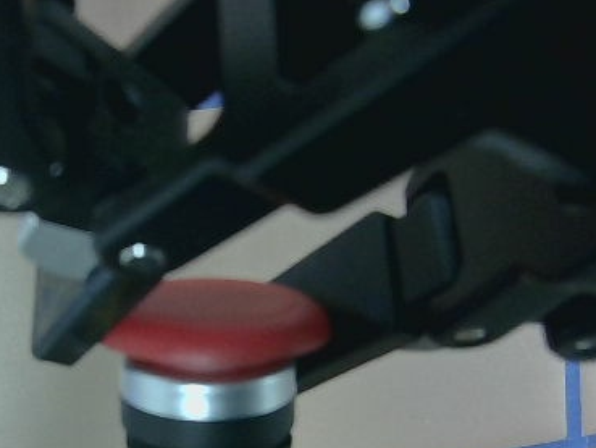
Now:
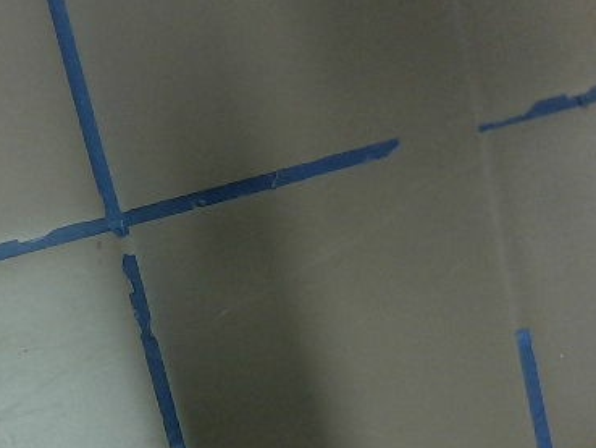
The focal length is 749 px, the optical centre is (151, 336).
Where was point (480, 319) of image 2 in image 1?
hidden
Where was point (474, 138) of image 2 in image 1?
hidden
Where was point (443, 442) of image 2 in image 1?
out of view
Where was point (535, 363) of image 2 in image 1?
hidden
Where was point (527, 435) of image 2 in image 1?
out of view
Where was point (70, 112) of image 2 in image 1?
out of view
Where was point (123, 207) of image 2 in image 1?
out of view
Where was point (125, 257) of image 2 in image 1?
out of view
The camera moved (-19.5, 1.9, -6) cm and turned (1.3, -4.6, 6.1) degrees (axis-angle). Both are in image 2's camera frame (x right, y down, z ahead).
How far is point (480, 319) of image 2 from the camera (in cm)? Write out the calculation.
Match in image 1: hidden, so can't triangulate
Estimated depth ≈ 49.3 cm
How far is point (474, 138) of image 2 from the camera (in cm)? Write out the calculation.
Match in image 1: hidden, so can't triangulate
Estimated depth ≈ 47.6 cm
